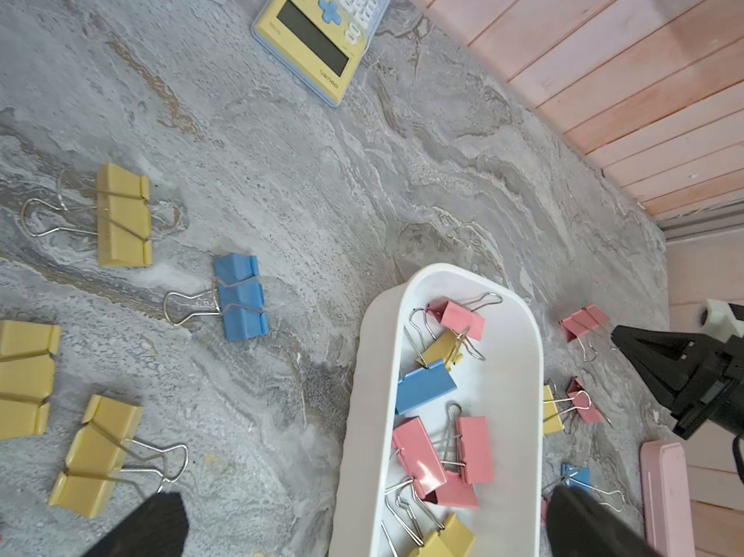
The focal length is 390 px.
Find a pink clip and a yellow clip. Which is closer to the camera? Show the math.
Pink clip: pixel (412, 444), depth ≈ 29.7 cm
Yellow clip: pixel (124, 226), depth ≈ 20.7 cm
Comparison: 20.7 < 29.7
Closer: yellow clip
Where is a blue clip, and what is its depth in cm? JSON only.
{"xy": [423, 384], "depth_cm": 30.4}
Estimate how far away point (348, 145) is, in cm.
32.1
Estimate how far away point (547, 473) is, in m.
0.42
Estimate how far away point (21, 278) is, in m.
0.20
